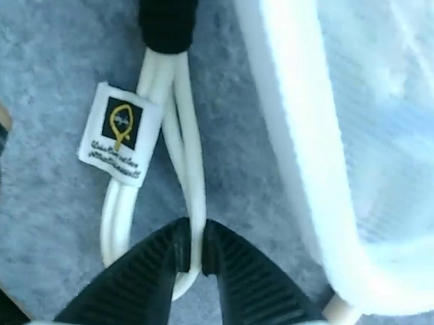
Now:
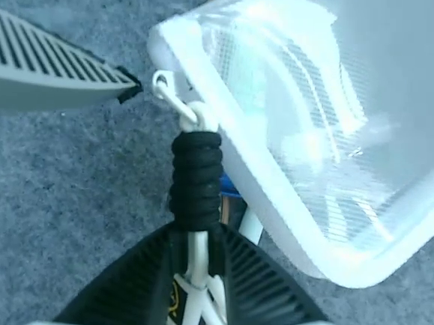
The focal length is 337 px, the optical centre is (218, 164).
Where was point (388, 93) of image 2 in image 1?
out of view
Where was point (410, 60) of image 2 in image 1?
out of view
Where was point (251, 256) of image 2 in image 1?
on the gripper
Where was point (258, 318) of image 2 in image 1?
on the gripper
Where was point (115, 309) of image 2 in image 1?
on the gripper
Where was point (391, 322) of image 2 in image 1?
out of view
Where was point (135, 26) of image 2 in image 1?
out of view
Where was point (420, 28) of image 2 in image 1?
out of view
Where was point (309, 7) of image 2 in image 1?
out of view
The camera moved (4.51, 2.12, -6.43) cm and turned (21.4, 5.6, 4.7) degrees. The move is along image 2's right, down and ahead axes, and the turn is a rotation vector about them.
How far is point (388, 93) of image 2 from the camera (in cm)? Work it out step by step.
In image 1: out of view, so can't triangulate
Depth by eye ≈ 19.8 cm
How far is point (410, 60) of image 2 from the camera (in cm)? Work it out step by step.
In image 1: out of view, so can't triangulate
Depth by eye ≈ 20.1 cm
